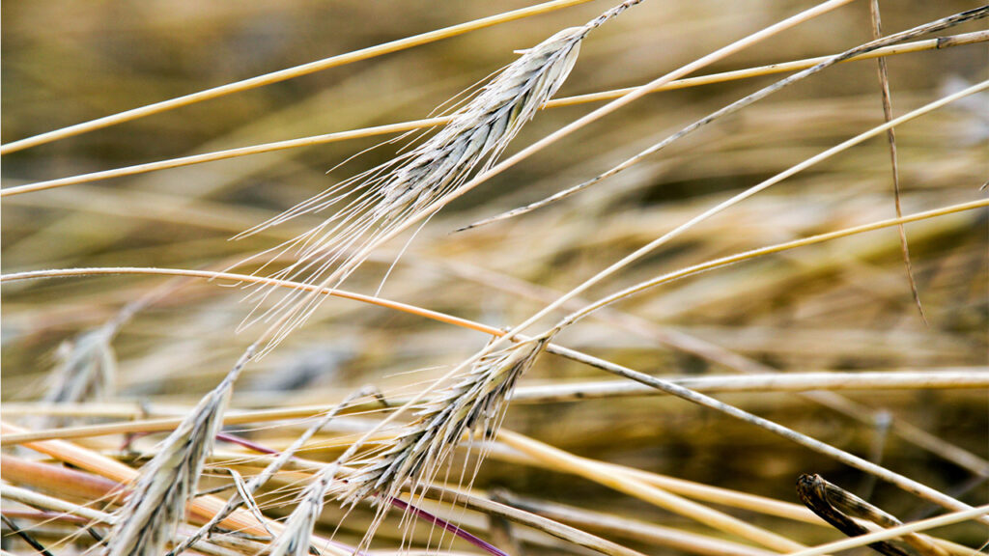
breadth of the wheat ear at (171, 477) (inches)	0.7
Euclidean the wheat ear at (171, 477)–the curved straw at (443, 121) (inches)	6.0
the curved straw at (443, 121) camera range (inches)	12.3
